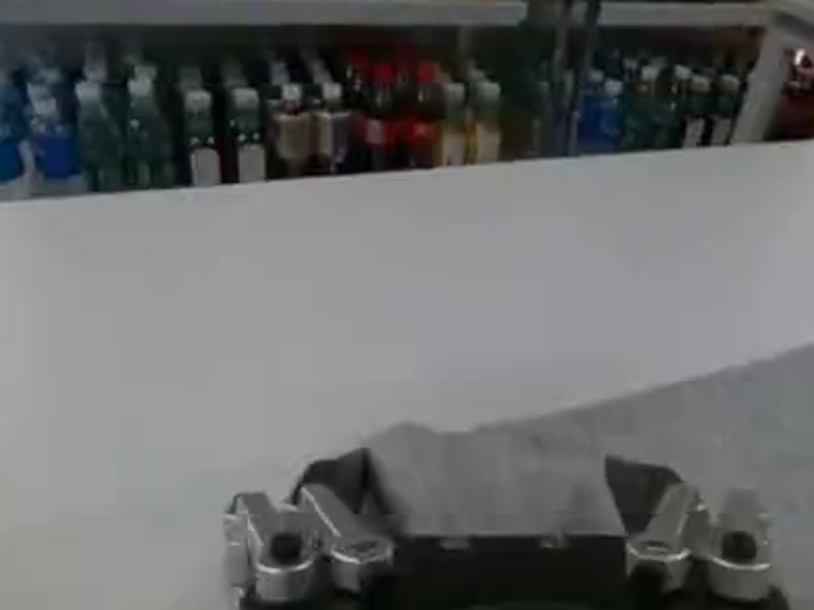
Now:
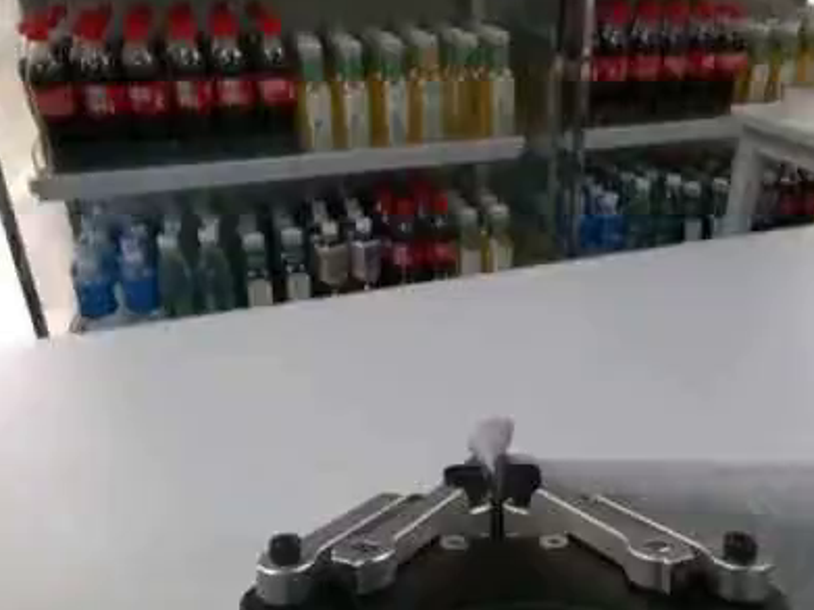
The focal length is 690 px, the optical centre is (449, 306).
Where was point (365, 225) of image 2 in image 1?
[334, 93]
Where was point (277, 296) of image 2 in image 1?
[226, 172]
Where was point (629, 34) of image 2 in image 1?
out of view
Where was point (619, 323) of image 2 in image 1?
[748, 246]
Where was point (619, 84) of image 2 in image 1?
out of view
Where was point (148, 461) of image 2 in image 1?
[63, 447]
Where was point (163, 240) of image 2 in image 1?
[83, 89]
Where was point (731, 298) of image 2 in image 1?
out of view
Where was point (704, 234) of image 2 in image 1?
[706, 137]
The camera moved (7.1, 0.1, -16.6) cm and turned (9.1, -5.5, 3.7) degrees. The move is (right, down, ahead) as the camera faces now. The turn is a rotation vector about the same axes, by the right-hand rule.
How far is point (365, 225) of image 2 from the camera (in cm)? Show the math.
Same point in image 1: (334, 93)
Lens distortion: small
Corrected for the turn = (334, 93) rotated by (-9.1, 5.5, -3.7) degrees = (395, 215)
Shift in x = 395 - 365 = 30 px
Pixels from centre = 395 - 449 = -54 px
Depth = (focal length * move right - pixels from centre * move ahead) / shift = (690 * 7.1 - (-54) * (-16.6)) / 30 = (4899 - 896.4) / 30 = 4002.6 / 30 = 133.4 cm
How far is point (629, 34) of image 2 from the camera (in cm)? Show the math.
Same point in image 1: out of view, so can't triangulate
Depth by eye ≈ 140.0 cm
